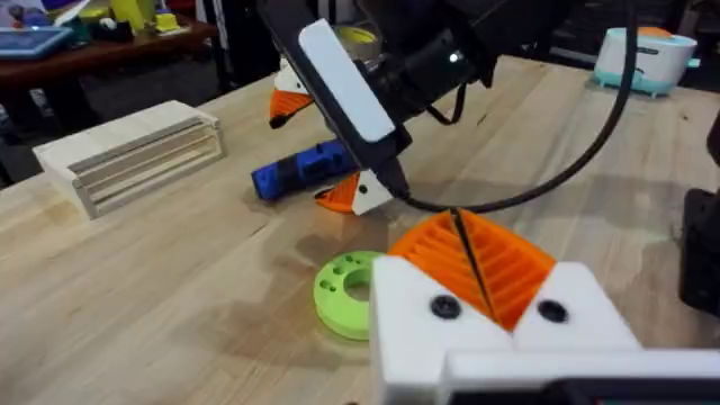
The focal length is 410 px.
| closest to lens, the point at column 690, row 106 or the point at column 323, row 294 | The point at column 323, row 294. |
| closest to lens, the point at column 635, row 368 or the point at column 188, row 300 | The point at column 635, row 368. |
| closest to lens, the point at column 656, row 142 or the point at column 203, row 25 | The point at column 656, row 142. |
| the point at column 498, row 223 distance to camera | 449 mm. |
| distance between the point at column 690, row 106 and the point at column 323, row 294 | 725 mm. |
